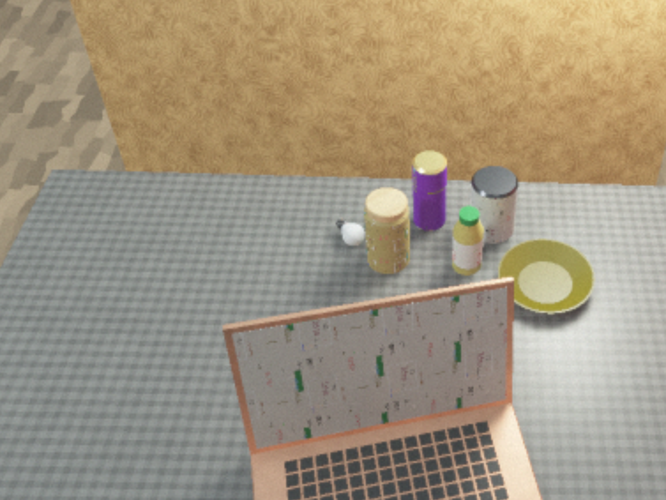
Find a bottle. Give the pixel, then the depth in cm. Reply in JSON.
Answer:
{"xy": [467, 242], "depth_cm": 126.5}

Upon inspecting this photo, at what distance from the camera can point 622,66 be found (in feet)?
5.075

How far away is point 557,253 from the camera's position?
131.7 centimetres

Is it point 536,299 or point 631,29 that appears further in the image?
point 631,29

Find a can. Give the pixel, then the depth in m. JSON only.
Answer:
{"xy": [495, 202], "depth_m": 1.284}

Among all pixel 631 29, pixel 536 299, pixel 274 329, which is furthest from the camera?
pixel 631 29

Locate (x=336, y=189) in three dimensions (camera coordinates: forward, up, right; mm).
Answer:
(1471, 102, 7)

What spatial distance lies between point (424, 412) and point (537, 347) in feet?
0.668

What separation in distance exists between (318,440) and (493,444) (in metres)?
0.225

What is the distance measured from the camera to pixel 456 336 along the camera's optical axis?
41.98 inches

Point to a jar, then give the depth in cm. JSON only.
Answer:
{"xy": [387, 230], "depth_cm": 125.6}

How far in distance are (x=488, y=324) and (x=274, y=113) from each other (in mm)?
835

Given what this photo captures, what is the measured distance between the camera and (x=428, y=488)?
1.081 meters

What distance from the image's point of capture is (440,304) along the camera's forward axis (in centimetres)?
103.4

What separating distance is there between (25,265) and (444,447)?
709mm

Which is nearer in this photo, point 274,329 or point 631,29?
point 274,329

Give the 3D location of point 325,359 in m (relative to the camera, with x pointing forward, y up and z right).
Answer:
(1.062, -0.131, -0.006)

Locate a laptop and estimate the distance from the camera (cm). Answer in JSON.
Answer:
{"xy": [391, 435], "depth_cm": 113.6}

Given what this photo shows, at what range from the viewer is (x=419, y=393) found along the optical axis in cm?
111.5

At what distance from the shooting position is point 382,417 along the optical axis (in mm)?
1132

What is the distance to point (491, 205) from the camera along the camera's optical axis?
1291 mm
